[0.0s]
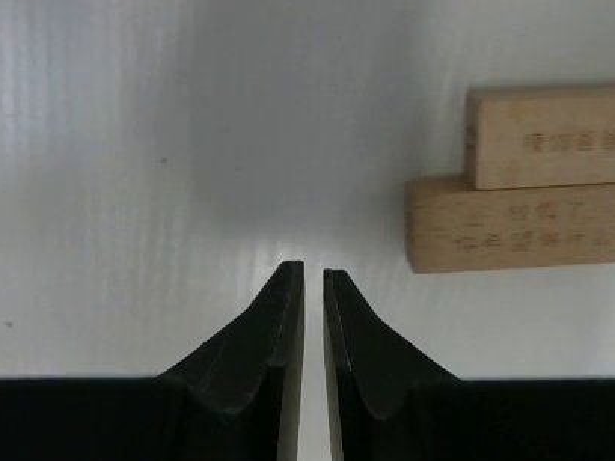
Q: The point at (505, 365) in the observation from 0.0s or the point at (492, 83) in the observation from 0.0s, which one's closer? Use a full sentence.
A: Of the point at (492, 83) in the observation from 0.0s and the point at (505, 365) in the observation from 0.0s, the camera is closer to the point at (492, 83) in the observation from 0.0s.
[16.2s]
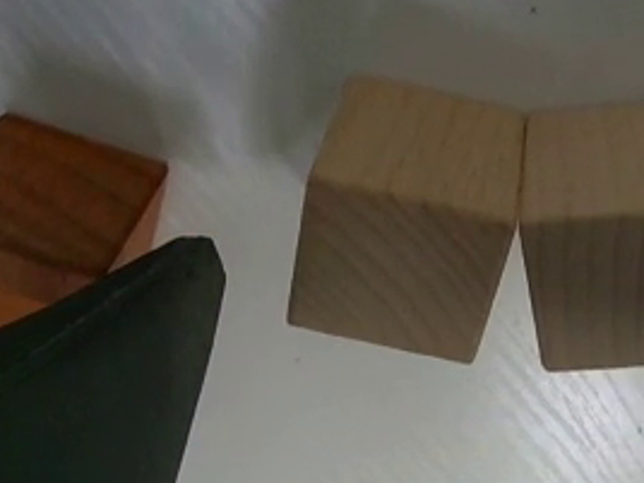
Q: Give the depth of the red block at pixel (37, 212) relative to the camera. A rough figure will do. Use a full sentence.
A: From the viewpoint of this photo, the red block at pixel (37, 212) is 16 centimeters away.
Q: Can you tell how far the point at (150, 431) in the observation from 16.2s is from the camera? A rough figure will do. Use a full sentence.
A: The distance from the camera to the point at (150, 431) in the observation from 16.2s is 13 centimeters.
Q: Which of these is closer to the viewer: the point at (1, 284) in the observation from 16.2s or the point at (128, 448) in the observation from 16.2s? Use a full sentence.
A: Depth-wise, of the point at (1, 284) in the observation from 16.2s and the point at (128, 448) in the observation from 16.2s, the nearer is the point at (128, 448) in the observation from 16.2s.
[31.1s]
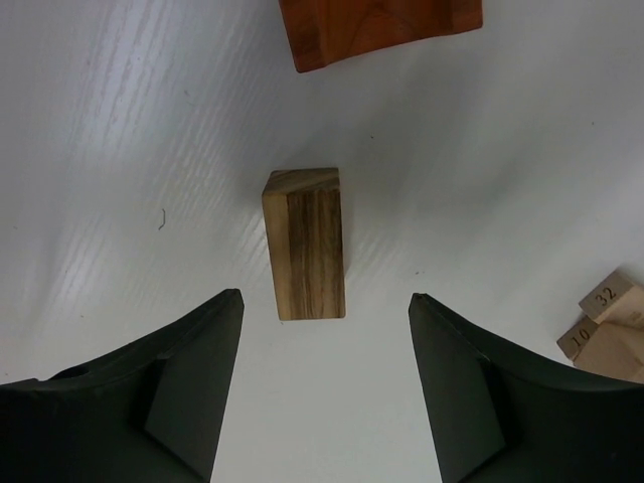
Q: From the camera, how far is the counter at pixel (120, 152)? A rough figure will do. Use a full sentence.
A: The depth at the counter at pixel (120, 152) is 17 centimeters.
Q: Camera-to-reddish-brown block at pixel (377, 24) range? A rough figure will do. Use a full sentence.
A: From the viewpoint of this photo, the reddish-brown block at pixel (377, 24) is 14 centimeters away.
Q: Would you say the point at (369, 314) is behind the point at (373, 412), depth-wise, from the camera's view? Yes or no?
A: No.
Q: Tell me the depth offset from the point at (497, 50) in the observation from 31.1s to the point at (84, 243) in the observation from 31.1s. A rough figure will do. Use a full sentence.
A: Relative to the camera, the point at (84, 243) in the observation from 31.1s is deeper than the point at (497, 50) in the observation from 31.1s by 4 centimeters.
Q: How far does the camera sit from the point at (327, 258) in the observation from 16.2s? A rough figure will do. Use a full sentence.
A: The camera is separated from the point at (327, 258) in the observation from 16.2s by 14 centimeters.
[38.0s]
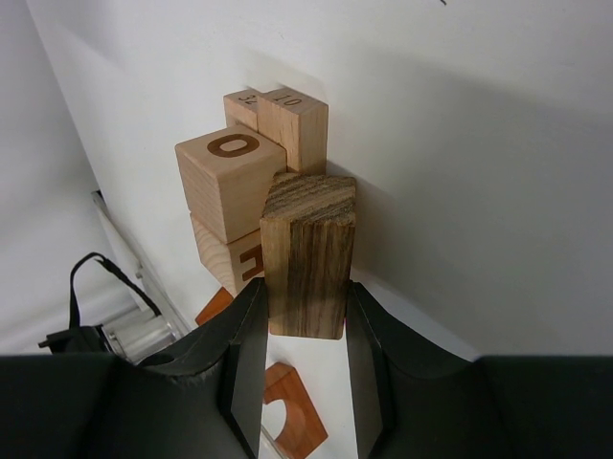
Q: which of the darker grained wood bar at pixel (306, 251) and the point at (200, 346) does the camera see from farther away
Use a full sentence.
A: Checking the darker grained wood bar at pixel (306, 251) against the point at (200, 346), the farther from the camera turns out to be the darker grained wood bar at pixel (306, 251).
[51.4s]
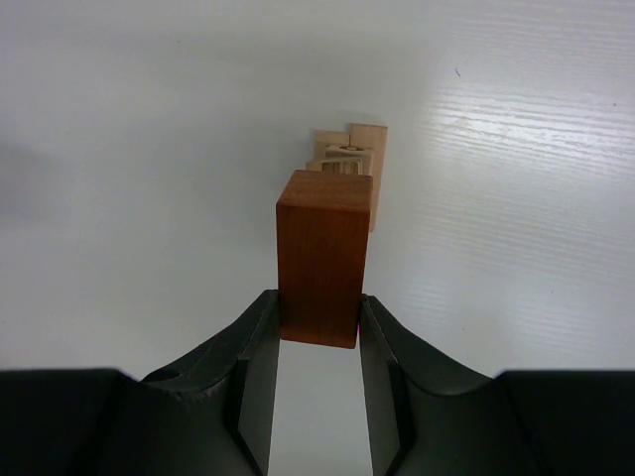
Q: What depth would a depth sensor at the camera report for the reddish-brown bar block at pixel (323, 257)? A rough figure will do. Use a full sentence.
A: By my estimate, the reddish-brown bar block at pixel (323, 257) is 13 centimeters from the camera.
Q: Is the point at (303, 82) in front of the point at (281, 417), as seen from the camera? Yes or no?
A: Yes.
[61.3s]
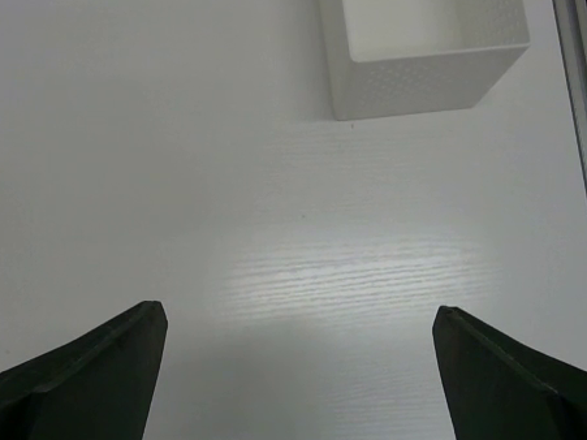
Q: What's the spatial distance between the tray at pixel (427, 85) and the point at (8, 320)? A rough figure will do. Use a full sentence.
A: As the crow flies, the tray at pixel (427, 85) to the point at (8, 320) is 36 centimeters.
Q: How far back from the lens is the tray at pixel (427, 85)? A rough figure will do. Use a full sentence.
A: The distance from the camera to the tray at pixel (427, 85) is 37 centimeters.
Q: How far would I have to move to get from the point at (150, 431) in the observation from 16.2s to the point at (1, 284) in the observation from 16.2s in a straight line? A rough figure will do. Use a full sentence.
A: Measured point to point, the point at (150, 431) in the observation from 16.2s and the point at (1, 284) in the observation from 16.2s are 4 centimeters apart.
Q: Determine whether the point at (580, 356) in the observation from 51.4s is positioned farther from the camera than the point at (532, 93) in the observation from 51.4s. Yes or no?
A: Yes.
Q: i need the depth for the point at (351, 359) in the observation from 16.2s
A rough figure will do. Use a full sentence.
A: The depth of the point at (351, 359) in the observation from 16.2s is 20 centimeters.
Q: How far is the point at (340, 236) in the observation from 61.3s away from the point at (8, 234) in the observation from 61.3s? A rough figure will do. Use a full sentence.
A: A string stretched from the point at (340, 236) in the observation from 61.3s to the point at (8, 234) in the observation from 61.3s would measure 26 centimeters.
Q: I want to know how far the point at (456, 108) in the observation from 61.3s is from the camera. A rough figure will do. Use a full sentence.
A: The point at (456, 108) in the observation from 61.3s sits 42 centimeters from the camera.
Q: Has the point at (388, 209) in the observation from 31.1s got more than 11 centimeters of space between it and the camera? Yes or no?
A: Yes.
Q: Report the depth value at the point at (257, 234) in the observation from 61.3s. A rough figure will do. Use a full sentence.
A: Relative to the camera, the point at (257, 234) in the observation from 61.3s sits at a depth of 40 centimeters.
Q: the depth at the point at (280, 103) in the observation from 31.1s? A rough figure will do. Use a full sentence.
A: The photo places the point at (280, 103) in the observation from 31.1s at a depth of 16 centimeters.
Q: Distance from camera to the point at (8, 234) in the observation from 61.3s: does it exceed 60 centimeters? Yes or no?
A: No.
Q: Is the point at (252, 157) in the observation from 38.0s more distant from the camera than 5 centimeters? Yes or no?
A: Yes.
